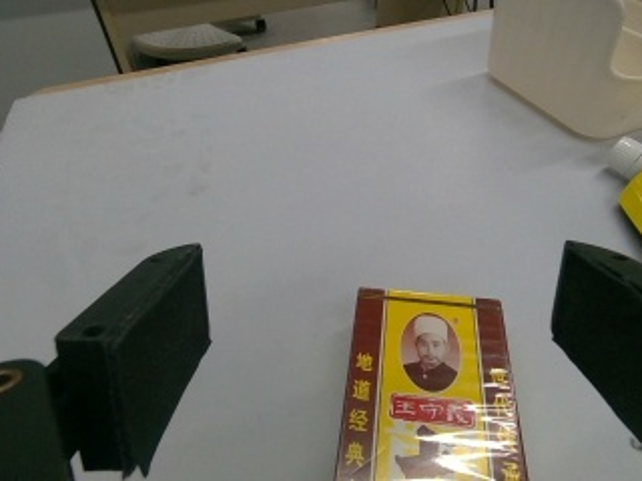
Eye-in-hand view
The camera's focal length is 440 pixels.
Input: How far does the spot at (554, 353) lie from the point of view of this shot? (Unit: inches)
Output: 7.2 inches
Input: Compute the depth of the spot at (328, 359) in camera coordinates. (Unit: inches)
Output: 7.3 inches
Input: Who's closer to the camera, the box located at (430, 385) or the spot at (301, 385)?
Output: The box located at (430, 385)
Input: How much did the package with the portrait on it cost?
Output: I can't tell its price from what I see.
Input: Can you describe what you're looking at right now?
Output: I see a yellow and brown package with a man's portrait on a white table between my dark gripper fingers, with part of a cream container and a yellow item with a white cap on the right.
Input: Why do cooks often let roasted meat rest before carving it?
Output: Resting helps the meat hold on to more of its juices when it's cut.
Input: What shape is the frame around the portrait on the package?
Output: The portrait's frame is oval.
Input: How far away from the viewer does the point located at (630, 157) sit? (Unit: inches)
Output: 9.8 inches
